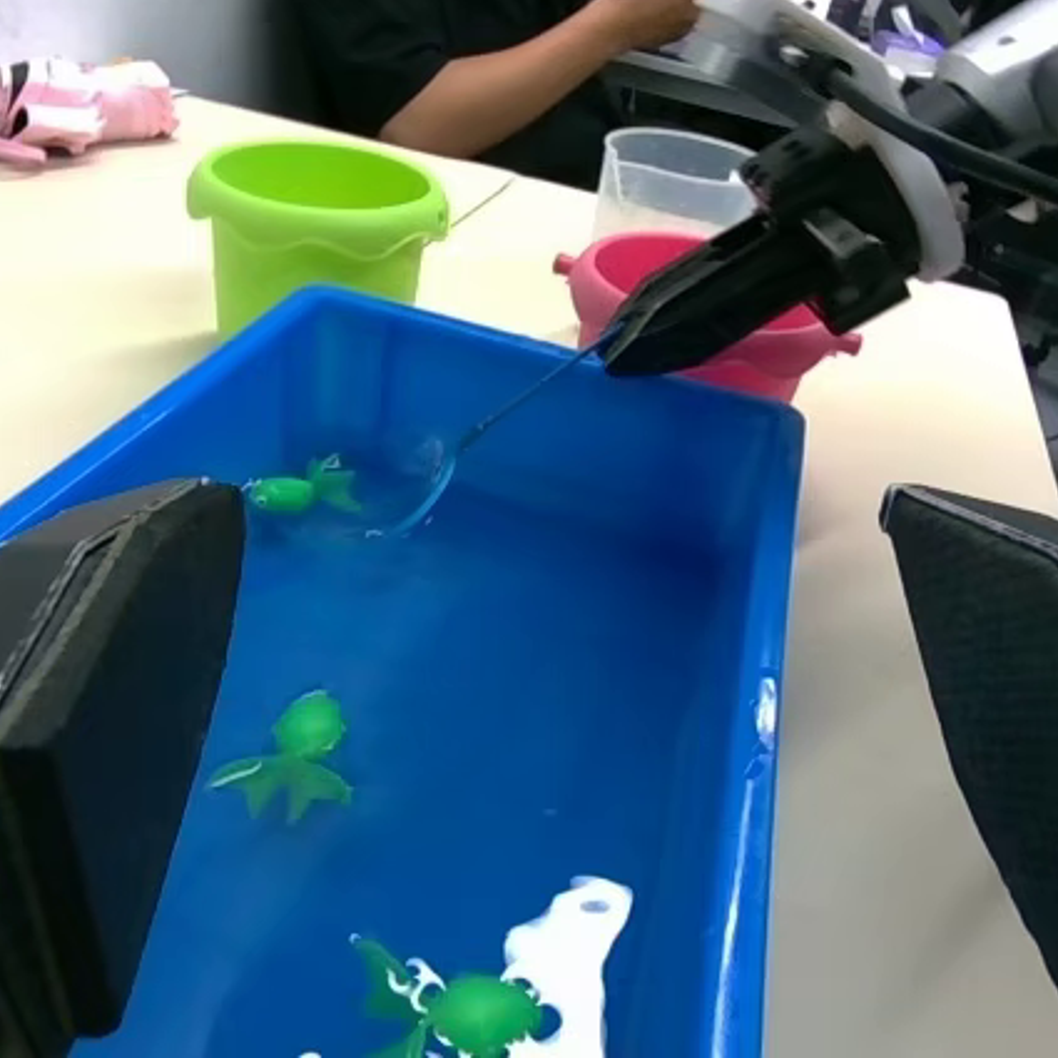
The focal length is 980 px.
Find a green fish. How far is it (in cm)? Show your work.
Location: (309, 728)
Opposite edges: (252, 813), (345, 729)
Span in pixels = sqrt((345 - 252)**2 + (813 - 729)**2) = 125 px
Physical span ~ 3.3 cm
Depth = focal length * physical span / span in pixels = 980 * 3.3 / 125 = 25.9 cm
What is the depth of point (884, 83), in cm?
27.6
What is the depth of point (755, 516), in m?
0.33
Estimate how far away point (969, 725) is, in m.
0.09
